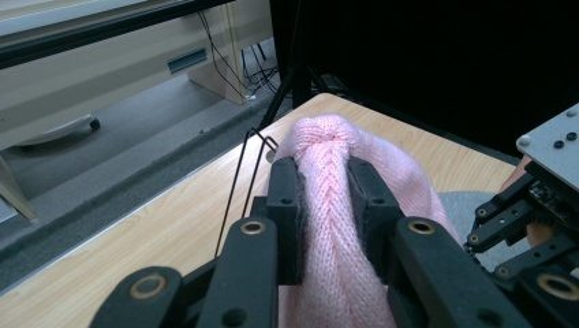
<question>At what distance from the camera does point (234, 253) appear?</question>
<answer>6.3 centimeters</answer>
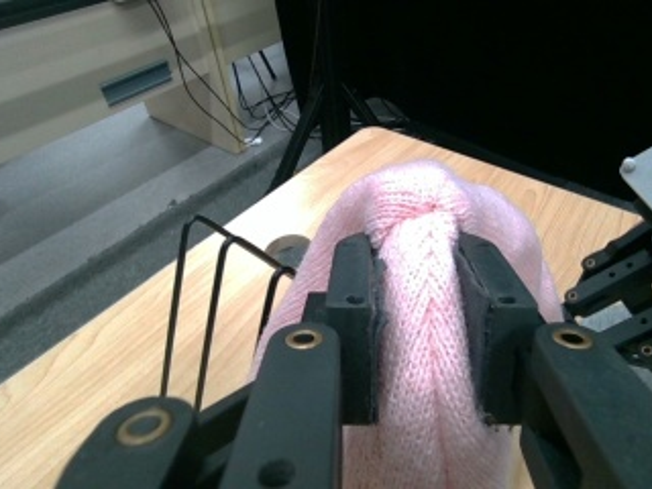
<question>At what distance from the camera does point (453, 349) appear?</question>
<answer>8.2 centimeters</answer>
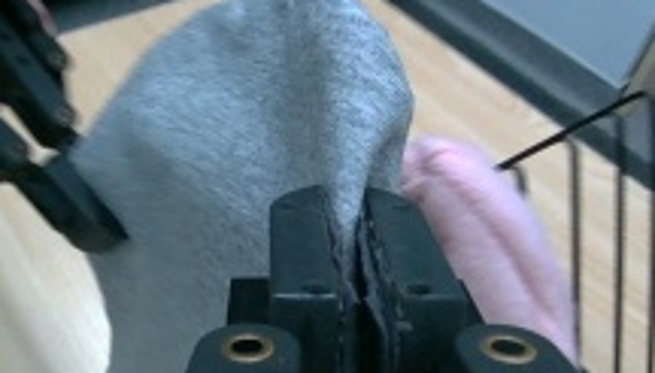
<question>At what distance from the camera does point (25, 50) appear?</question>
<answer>22.7 centimeters</answer>
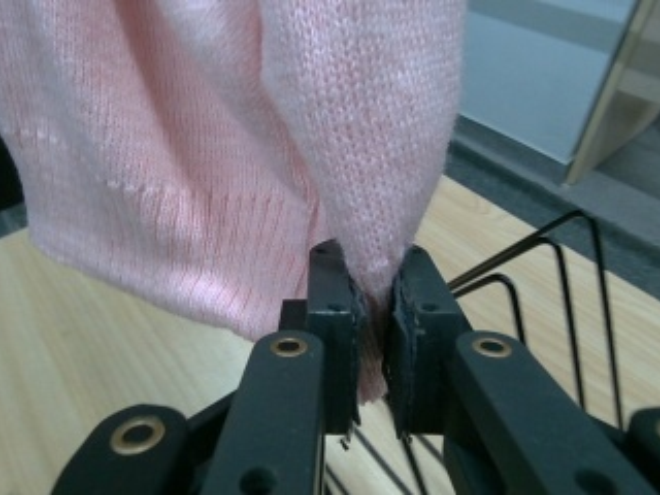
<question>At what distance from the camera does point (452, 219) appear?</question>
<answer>45.1 centimeters</answer>
